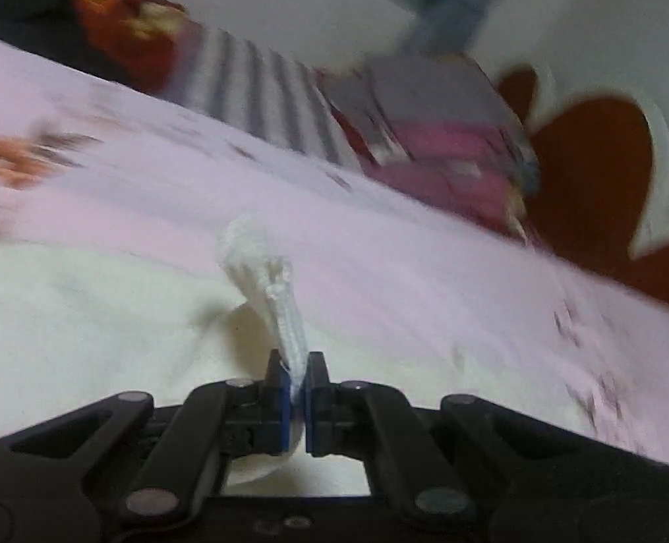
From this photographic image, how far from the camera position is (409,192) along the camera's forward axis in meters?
1.27

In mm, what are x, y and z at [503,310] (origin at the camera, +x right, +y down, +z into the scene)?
(162, 38, 449)

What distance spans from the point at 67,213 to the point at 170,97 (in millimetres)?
859

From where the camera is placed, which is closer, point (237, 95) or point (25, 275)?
point (25, 275)

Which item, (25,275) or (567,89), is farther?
(567,89)

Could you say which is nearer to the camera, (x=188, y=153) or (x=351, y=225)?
(x=188, y=153)

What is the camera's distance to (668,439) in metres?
0.46

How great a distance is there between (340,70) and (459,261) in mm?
1481

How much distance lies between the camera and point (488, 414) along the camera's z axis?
3.64 inches

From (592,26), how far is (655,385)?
1536 millimetres

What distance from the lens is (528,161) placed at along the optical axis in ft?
4.54

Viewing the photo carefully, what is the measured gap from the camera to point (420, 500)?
0.06m

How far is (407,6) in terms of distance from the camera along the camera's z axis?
5.384ft

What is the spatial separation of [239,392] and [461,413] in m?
0.05

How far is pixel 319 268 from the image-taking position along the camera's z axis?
0.34 m

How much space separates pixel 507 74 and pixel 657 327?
1.39 metres

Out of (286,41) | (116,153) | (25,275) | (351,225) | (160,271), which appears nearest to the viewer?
(25,275)

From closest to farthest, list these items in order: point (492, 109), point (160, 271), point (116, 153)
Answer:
point (160, 271), point (116, 153), point (492, 109)

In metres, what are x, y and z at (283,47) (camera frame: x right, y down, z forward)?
(-0.177, -0.815, 1.645)

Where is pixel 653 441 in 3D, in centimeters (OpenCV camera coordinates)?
(35.7, 19.1, 43.7)

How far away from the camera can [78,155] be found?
0.922ft

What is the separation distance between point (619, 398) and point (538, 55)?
5.426ft

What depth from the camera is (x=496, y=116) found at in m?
1.38
